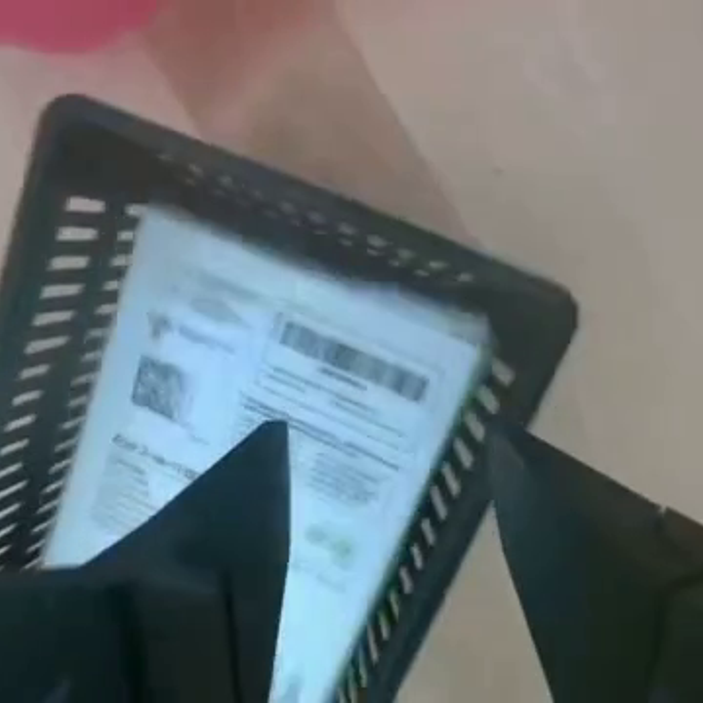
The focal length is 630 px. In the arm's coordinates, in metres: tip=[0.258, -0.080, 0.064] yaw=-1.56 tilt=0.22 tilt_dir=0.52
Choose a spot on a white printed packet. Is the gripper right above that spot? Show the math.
White printed packet: at (254, 340)
Spot straight below the gripper: (399, 406)
Error right in the picture ~ -0.033 m
Error up in the picture ~ 0.014 m
Picture right, in the arm's axes = (cos(yaw), sin(yaw)) = (cos(-1.56), sin(-1.56)) = (0.011, -1.000)
Picture up, in the arm's axes = (-sin(yaw), cos(yaw)) = (1.000, 0.011)
Move = error right * picture right + error up * picture up = -0.033 * (0.011, -1.000) + 0.014 * (1.000, 0.011) = (0.014, 0.033) m
Target = tip + move = (0.258, -0.080) + (0.014, 0.033) = (0.272, -0.047) m
Distance to move = sqrt(0.014**2 + 0.033**2) = 0.036 m
Lined up (within 0.02 m)? 0.036 >= 0.02, so no
